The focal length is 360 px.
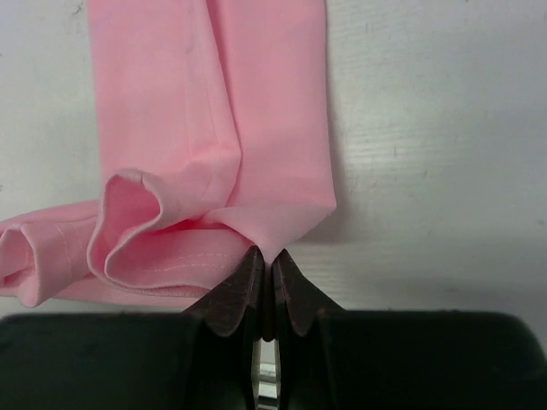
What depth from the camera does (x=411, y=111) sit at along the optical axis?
0.21 meters

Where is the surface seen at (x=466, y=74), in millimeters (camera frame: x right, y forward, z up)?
(107, 196, 72)

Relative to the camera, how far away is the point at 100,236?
0.16 metres

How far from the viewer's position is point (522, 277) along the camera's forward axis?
0.19 m

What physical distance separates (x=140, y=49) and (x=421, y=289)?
265 mm

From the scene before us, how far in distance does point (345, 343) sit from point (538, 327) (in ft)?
0.69

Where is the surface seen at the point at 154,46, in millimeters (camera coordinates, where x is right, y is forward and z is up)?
(-92, 270, 122)

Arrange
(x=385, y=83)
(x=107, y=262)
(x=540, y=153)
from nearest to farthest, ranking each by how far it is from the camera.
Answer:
1. (x=107, y=262)
2. (x=540, y=153)
3. (x=385, y=83)

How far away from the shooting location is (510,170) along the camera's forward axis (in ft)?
0.62

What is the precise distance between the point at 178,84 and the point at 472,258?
0.23m

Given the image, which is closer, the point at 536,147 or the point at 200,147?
the point at 536,147

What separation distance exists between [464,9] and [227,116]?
153mm

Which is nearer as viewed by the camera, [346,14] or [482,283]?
[482,283]

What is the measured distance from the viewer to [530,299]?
0.610 ft

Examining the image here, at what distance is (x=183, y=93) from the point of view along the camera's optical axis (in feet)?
0.85

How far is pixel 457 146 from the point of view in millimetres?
198

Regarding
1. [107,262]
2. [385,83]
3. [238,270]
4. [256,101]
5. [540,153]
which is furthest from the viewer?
[256,101]

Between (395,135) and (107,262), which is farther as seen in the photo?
(395,135)

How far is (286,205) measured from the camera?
8.47 inches

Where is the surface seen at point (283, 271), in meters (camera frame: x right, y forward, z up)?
(0.003, 0.110, -0.021)

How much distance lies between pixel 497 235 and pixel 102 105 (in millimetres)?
298

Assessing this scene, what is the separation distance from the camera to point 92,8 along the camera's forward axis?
11.55 inches

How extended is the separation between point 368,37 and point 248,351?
0.20 m
